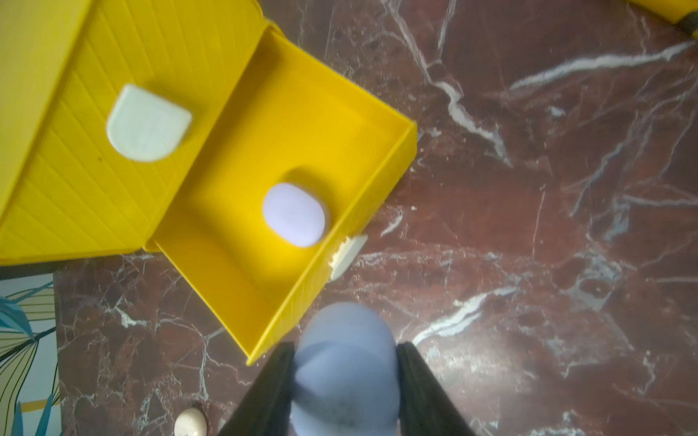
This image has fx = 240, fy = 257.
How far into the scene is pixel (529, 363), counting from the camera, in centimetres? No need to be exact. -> Pixel (529, 363) sits about 23 centimetres away.
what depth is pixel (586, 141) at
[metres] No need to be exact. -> 0.22 metres from the camera.
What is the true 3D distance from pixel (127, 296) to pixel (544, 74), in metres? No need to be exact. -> Around 0.66 metres, point to point.
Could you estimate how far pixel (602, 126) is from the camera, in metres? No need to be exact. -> Maybe 0.22 metres.
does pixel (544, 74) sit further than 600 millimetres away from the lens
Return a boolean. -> False
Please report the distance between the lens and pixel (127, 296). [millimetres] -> 429 millimetres from the camera.
